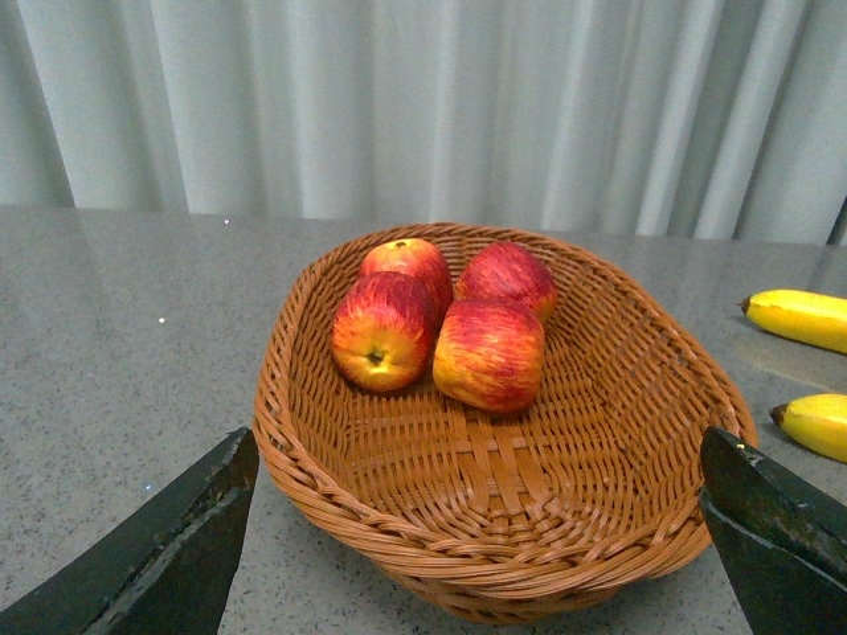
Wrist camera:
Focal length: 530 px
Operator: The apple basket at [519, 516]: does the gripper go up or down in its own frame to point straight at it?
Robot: down
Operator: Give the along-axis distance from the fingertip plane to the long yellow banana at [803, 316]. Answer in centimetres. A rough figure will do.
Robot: around 29 cm
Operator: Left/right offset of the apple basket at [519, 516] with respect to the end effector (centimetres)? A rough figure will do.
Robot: 4 cm right
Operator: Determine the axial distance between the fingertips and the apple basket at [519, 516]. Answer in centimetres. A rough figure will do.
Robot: around 10 cm
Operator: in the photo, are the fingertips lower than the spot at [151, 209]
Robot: yes
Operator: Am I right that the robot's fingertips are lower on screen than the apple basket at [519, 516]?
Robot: no
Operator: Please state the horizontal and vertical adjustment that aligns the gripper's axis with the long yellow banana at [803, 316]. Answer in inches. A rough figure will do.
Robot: 12 in right, then 5 in down
